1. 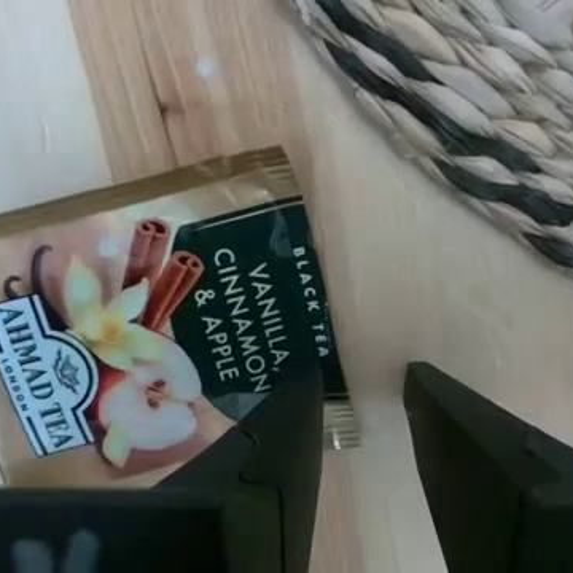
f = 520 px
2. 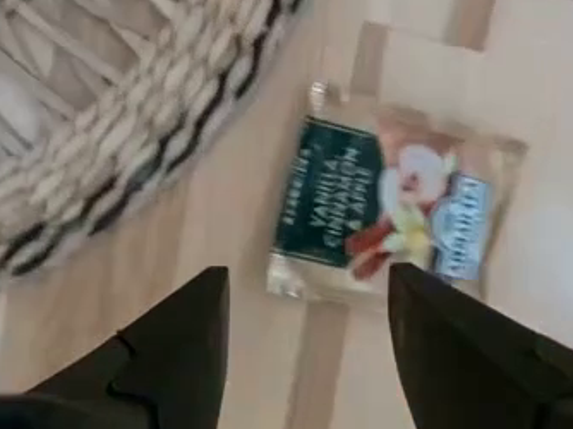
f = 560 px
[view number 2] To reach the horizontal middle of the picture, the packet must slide left.
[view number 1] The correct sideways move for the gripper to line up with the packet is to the left.
